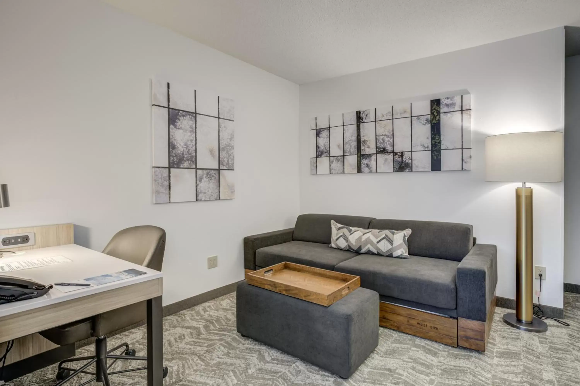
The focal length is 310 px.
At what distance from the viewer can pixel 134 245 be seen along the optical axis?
2.02 m

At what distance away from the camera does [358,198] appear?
3.77 meters

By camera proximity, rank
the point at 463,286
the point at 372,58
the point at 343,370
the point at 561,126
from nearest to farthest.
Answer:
the point at 343,370, the point at 463,286, the point at 561,126, the point at 372,58

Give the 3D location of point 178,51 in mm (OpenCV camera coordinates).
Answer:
(-1004, -1272, 2803)

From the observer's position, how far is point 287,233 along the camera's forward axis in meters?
3.78

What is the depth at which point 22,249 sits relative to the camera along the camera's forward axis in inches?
74.4

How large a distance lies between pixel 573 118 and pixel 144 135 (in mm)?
4174

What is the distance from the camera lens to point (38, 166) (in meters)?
2.03

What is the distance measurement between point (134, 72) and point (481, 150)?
3.19 m

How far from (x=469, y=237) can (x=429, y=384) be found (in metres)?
1.48

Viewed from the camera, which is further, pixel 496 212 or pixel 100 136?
pixel 496 212

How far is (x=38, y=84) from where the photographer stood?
2.03m

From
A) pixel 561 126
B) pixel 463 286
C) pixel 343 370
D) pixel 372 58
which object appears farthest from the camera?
pixel 372 58

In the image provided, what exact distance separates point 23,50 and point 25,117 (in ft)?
1.38

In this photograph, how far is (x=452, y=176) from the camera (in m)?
3.15

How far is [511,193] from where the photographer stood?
287 centimetres

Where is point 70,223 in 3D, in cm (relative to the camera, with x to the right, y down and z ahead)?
(-153, 21, 217)

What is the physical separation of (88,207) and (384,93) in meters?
3.11

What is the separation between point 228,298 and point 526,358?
8.13 ft

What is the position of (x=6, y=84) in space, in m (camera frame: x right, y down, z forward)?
(-1.73, -0.66, 1.90)

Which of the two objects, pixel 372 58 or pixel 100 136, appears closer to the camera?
pixel 100 136

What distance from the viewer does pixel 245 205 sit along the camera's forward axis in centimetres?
352

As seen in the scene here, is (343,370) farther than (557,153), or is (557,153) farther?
(557,153)
